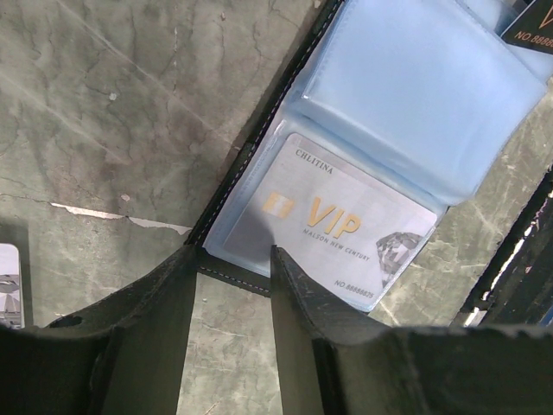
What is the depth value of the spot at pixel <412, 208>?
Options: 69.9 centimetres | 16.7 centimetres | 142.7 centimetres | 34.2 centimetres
16.7 centimetres
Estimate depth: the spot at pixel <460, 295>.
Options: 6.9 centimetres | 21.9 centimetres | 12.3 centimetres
21.9 centimetres
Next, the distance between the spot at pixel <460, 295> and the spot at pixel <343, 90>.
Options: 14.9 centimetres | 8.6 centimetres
14.9 centimetres
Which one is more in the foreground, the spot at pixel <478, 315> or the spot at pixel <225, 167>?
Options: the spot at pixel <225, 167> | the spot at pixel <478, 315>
the spot at pixel <225, 167>
